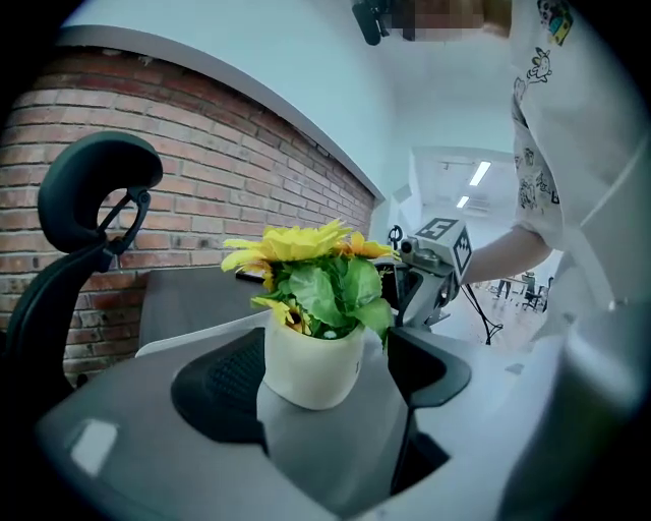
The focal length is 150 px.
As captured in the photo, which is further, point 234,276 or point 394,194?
point 394,194

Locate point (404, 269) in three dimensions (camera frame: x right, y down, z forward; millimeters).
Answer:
(111, 16, 207)

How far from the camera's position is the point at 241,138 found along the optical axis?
1.437 feet

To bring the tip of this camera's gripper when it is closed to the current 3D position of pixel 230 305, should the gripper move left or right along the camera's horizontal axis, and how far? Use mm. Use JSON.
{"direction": "left", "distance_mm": 209}

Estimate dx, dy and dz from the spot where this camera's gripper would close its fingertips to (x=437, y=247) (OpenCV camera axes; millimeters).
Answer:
(134, -67, 61)

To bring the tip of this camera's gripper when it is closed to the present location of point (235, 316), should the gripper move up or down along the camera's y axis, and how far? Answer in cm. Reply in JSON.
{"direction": "down", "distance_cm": 5.5}

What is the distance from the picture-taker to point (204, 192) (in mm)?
401

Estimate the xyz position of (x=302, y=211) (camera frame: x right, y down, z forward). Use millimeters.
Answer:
(-131, -250, 783)

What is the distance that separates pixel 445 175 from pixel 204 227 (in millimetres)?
4593

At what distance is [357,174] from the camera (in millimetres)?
1016

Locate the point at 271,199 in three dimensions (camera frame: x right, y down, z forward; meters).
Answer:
(-0.245, -0.254, 0.619)

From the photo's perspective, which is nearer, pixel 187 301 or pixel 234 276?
pixel 187 301

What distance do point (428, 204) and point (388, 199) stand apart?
472.1 cm

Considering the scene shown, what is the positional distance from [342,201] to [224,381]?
1135 millimetres

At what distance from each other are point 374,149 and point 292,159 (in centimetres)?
78.5

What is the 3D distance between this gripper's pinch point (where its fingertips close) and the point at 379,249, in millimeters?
80

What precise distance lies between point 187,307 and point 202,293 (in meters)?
0.069

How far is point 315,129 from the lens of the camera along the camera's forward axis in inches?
22.50

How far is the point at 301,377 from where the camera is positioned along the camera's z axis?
99 mm

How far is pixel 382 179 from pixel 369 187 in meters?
0.203

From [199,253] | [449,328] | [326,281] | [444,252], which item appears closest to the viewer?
[326,281]

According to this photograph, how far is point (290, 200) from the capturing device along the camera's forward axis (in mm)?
705

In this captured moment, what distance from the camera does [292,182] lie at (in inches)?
27.04

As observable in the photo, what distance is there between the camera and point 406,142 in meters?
1.312

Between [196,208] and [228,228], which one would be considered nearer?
[196,208]

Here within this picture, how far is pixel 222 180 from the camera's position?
436mm

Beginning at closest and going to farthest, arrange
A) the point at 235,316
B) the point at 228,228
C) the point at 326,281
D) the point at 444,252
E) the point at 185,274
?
the point at 326,281 → the point at 444,252 → the point at 235,316 → the point at 185,274 → the point at 228,228
